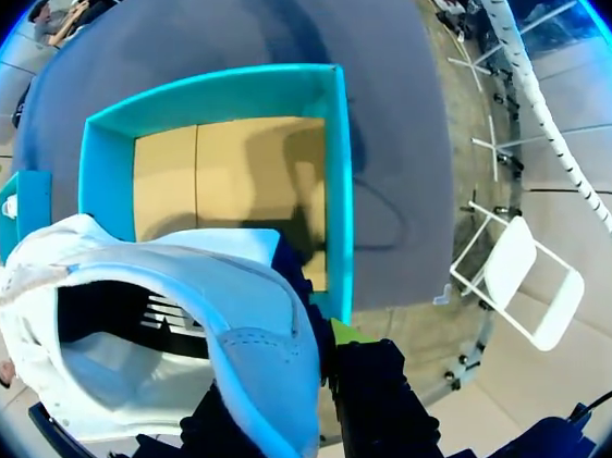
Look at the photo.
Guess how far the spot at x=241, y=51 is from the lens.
32.4 centimeters.
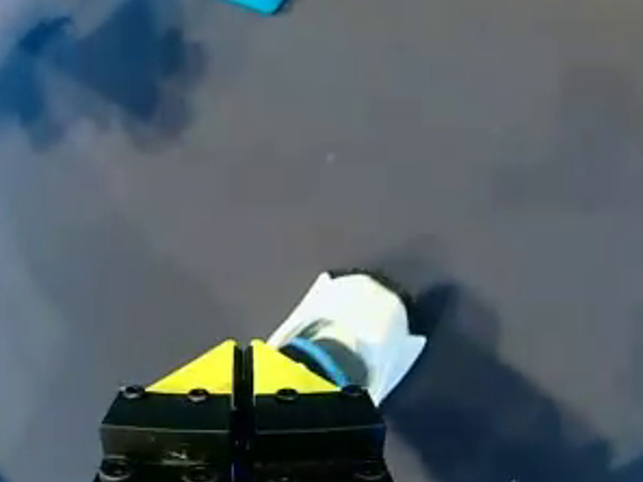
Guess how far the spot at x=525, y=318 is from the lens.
31.5 centimeters.
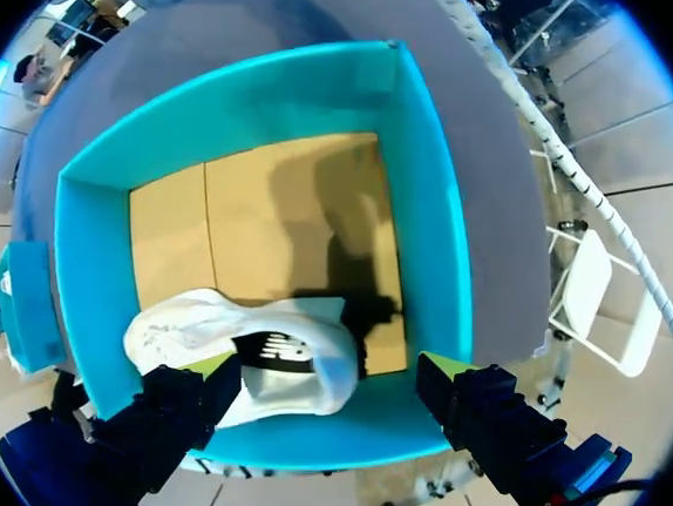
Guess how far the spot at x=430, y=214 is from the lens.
15.8 centimeters.
